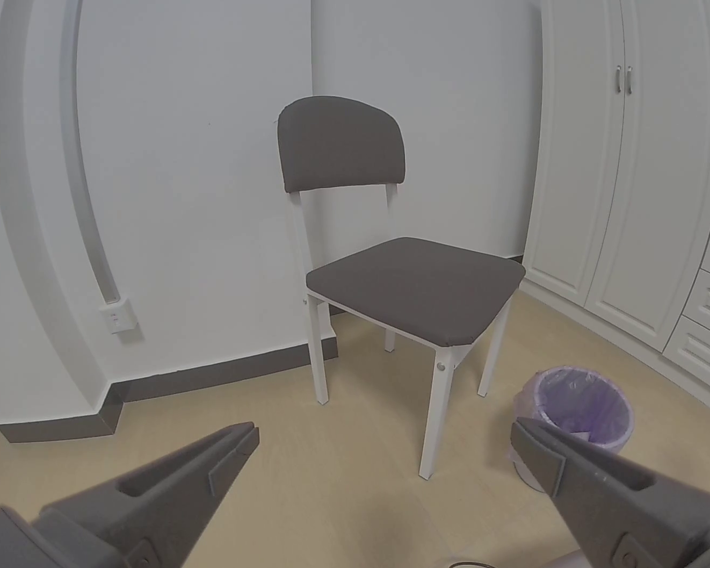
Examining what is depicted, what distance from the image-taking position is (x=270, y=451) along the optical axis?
2.124ft

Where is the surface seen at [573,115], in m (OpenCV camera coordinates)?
(0.895, -0.715, 0.845)

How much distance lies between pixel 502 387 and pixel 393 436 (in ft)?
1.29

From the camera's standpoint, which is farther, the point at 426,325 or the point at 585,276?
the point at 585,276

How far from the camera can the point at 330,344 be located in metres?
0.96

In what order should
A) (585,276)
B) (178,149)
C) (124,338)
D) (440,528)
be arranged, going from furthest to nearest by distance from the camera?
(585,276)
(124,338)
(178,149)
(440,528)

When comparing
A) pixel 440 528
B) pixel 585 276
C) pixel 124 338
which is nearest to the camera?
pixel 440 528

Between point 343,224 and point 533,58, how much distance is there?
1.36 metres

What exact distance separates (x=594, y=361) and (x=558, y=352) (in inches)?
6.04

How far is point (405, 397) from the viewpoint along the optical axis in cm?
79.4

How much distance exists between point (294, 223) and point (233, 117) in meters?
0.34

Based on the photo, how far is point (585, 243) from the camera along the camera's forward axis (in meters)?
0.95

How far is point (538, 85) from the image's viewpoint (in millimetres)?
1113

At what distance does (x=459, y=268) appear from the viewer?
568 mm

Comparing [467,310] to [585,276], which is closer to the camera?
[467,310]

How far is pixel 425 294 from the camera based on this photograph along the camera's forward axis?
476mm

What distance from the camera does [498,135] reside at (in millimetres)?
1173

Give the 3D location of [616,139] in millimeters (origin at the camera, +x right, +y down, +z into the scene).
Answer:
(970, -555, 704)

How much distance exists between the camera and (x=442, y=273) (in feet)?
1.79

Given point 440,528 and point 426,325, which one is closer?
point 426,325

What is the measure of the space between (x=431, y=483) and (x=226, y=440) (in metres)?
0.66

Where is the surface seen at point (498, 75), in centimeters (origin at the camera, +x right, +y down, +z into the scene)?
(66.4, -100.2, 103.1)

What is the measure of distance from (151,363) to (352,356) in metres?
0.69
